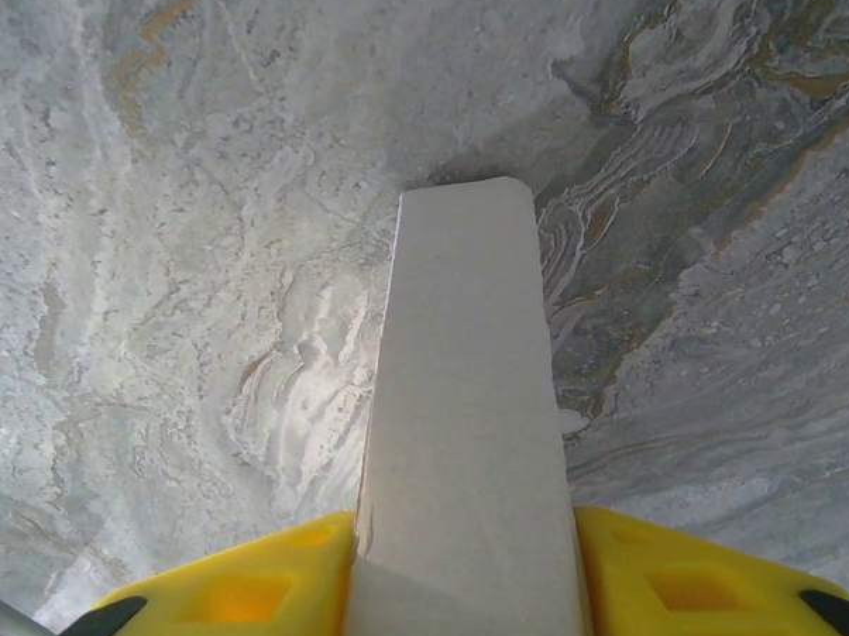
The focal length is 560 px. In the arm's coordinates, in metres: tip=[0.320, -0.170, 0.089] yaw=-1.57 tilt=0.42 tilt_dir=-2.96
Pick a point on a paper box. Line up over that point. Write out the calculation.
Paper box: pixel (466, 399)
Where the gripper would land: (441, 244)
Offset right in the image ≈ 0.001 m
Offset up in the image ≈ 0.015 m (measured in the arm's xy plane; from this camera angle, the point appears below the landing spot)
Image right, in the arm's axes = (cos(yaw), sin(yaw)) = (cos(-1.57), sin(-1.57)) = (0.001, -1.000)
Image up, in the arm's axes = (-sin(yaw), cos(yaw)) = (1.000, 0.001)
Move = offset right · image right + offset up · image up = 0.001 · (0.001, -1.000) + 0.015 · (1.000, 0.001) = (0.015, -0.001) m
Goal = tip + move = (0.320, -0.170) + (0.015, -0.001) = (0.335, -0.171) m
Length of the move = √(0.015² + (-0.001)²) = 0.015 m
Lined up to begin with (within 0.02 m)? 0.015 < 0.02, so yes
